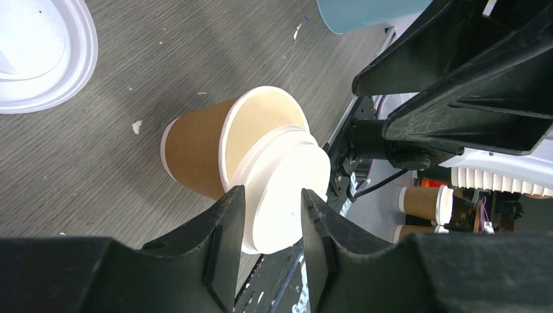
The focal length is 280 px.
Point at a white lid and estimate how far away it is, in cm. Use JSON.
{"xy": [49, 42], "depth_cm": 15.9}
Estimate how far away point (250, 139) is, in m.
0.167
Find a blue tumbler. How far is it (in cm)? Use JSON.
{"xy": [346, 14], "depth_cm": 37.6}
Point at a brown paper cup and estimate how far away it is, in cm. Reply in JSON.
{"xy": [210, 137], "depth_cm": 16.9}
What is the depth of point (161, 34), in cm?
21.6
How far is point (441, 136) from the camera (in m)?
0.157
